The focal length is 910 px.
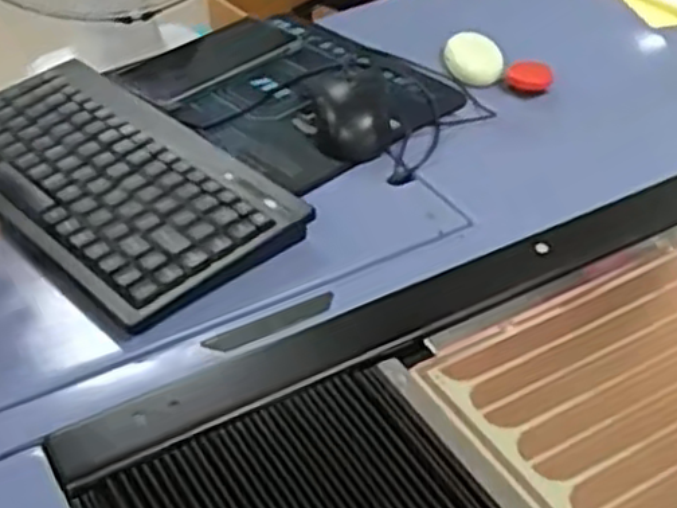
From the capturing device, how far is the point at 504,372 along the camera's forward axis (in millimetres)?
512

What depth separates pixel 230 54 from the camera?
0.774 metres

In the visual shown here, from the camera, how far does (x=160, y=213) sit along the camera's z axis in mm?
580

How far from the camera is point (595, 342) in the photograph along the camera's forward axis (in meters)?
0.531

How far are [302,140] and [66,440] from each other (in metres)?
0.314

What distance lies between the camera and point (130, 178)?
608 mm

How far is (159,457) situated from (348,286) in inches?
6.58

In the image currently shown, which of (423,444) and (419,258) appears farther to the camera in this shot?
(419,258)

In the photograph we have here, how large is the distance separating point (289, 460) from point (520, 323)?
0.552 ft

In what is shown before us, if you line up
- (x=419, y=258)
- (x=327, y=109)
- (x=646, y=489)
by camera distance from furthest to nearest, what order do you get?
(x=327, y=109)
(x=419, y=258)
(x=646, y=489)

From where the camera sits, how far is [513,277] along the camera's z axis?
1.889ft

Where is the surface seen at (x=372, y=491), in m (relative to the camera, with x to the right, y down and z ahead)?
(0.017, 0.118, 0.451)

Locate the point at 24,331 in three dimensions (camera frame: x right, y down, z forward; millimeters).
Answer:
(-195, 48, 558)

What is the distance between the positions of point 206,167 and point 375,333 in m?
0.177

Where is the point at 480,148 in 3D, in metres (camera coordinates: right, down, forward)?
(0.106, -0.079, 0.689)

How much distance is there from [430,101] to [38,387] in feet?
1.274

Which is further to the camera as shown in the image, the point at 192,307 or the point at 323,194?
the point at 323,194

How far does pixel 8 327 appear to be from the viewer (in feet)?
1.826

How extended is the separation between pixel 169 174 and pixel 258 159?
0.286ft

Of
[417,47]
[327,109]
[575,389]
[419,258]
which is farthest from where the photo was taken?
[417,47]

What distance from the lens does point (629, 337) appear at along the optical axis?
533 millimetres

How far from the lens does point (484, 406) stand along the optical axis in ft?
1.611

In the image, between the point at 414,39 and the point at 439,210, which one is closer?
the point at 439,210
